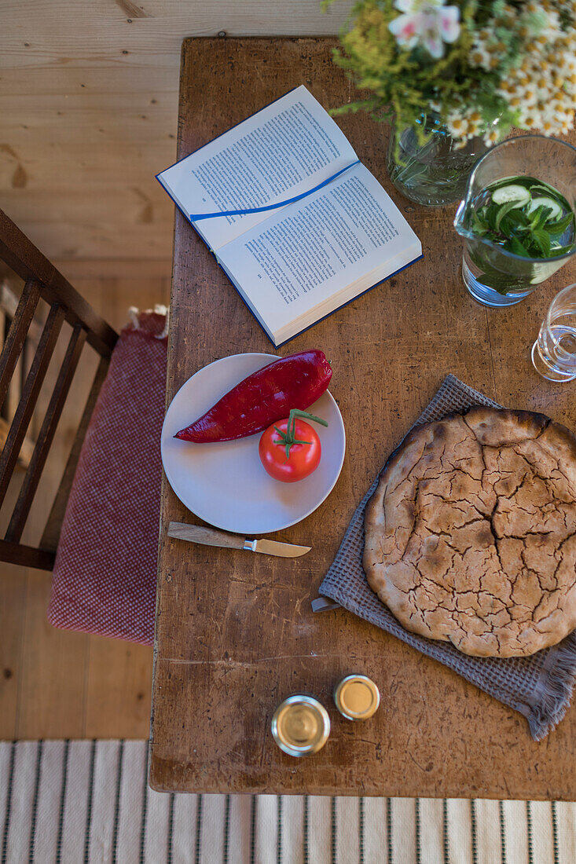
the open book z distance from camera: 86.8 cm
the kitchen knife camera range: 78.5 cm
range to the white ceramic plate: 81.8 cm
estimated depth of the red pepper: 81.2 cm
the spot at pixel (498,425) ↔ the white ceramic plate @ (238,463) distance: 30.1 cm
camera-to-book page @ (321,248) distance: 85.2 cm
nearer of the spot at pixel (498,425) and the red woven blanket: The spot at pixel (498,425)
